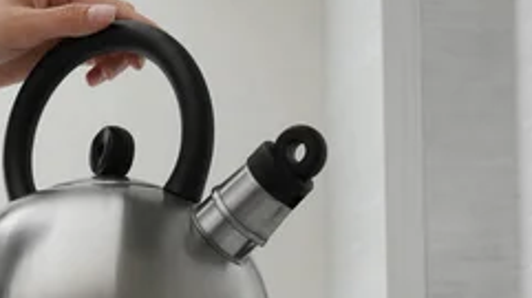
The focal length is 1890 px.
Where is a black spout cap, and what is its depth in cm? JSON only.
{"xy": [290, 164], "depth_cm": 105.3}
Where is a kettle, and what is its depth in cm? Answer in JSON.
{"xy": [122, 272], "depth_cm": 109.3}
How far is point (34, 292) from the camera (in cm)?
110.0
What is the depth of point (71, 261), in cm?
110.0
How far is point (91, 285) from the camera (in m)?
1.091
